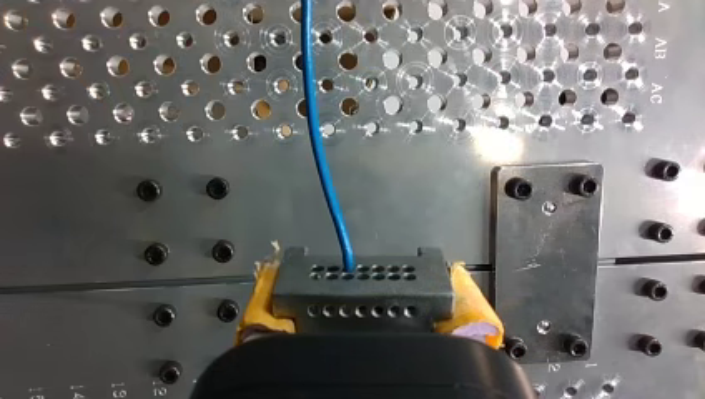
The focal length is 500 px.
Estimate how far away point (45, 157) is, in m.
0.23
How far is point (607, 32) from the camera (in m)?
0.23
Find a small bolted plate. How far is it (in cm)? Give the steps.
Pixel: (544, 223)
Endpoints: (547, 165), (547, 361)
Size in pixels = 361 - 165 = 196 px
True size ~ 10.0 cm
Depth = focal length * true size / size in pixels = 500 * 10.0 / 196 = 25.5 cm
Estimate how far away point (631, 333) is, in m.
0.26
